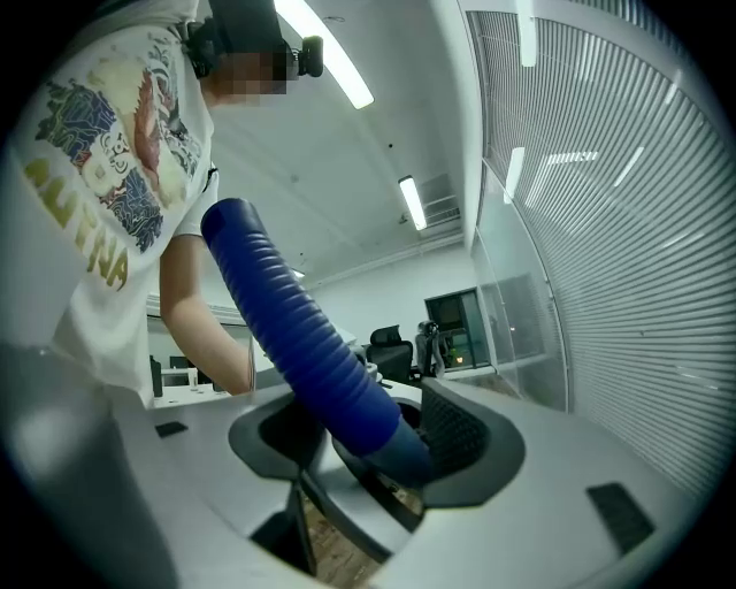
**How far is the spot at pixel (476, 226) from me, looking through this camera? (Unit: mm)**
2431

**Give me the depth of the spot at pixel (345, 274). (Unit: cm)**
489.4

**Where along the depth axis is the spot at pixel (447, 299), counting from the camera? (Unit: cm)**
397.2

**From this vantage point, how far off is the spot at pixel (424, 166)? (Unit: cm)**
268.8

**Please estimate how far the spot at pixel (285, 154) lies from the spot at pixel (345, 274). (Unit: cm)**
328.9

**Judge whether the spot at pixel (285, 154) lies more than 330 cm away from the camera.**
no

